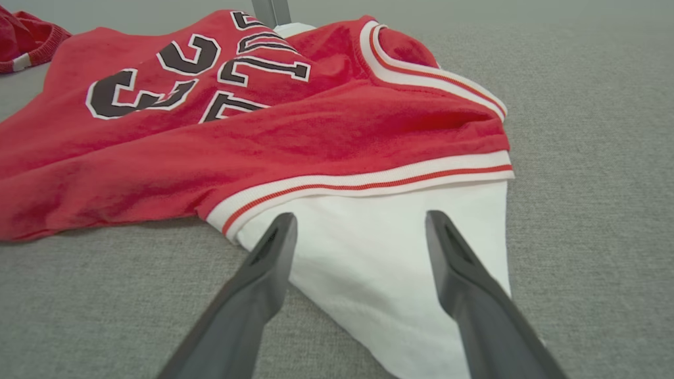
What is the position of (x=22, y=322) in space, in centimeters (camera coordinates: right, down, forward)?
(-15.0, 6.3, 15.0)

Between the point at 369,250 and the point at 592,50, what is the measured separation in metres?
0.304

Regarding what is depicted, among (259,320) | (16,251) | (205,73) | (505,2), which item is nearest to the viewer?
(259,320)

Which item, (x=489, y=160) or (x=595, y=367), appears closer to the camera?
(x=595, y=367)

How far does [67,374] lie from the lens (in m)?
0.134

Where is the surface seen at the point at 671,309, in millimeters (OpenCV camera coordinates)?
(138, 49, 122)

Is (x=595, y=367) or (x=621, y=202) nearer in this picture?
(x=595, y=367)

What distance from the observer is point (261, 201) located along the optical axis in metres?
0.152

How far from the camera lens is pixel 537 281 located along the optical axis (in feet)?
0.447

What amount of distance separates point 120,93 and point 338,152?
174 mm

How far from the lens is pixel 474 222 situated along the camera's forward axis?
152 mm

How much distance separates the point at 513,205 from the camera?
0.163 m

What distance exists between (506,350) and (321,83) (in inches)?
8.16

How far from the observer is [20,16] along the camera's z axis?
0.444 metres

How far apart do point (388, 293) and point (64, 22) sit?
96.3 cm

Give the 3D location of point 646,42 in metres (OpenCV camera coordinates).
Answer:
(0.297, -0.142, 0.293)

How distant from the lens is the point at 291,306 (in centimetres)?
14.0

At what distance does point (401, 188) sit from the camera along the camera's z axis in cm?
16.8

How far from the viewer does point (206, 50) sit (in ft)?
0.851

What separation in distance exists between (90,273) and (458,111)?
0.696 ft

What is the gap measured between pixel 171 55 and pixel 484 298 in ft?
0.887

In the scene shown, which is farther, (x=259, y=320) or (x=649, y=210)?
(x=649, y=210)

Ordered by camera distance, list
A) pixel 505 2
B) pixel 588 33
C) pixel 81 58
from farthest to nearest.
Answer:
pixel 505 2
pixel 588 33
pixel 81 58
